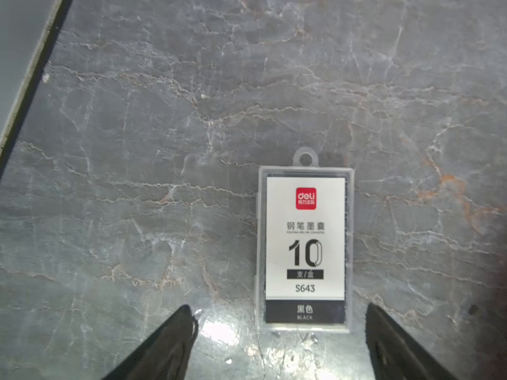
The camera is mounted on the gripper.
Moving forward 0.61 in along where it's aimed, does the hand stay short of the white label seen at 304,246? (Y/N)
Y.

left/right + up/down from the tool axis to the white label seen at 304,246
Use a full sentence.
The sideways and vertical offset from the gripper's axis to the white label seen at 304,246 is 0.6 in to the right and 0.3 in up.

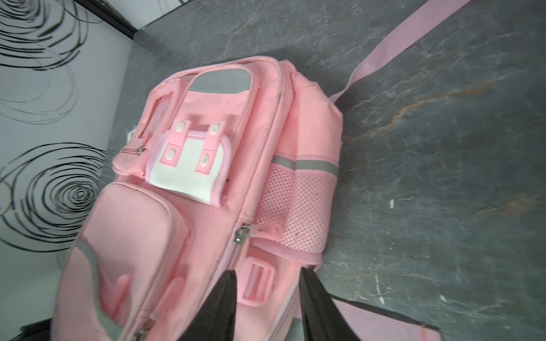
Moving forward 1 in along where it's aimed, does the hand stay short of the pink buckle seen at 256,280? (Y/N)
Y.

left/right + up/down from the tool axis to the pink buckle seen at 256,280
Use a full sentence.
The sideways and vertical offset from the gripper's axis to the pink buckle seen at 256,280 is 0.3 in to the left and 2.8 in down.

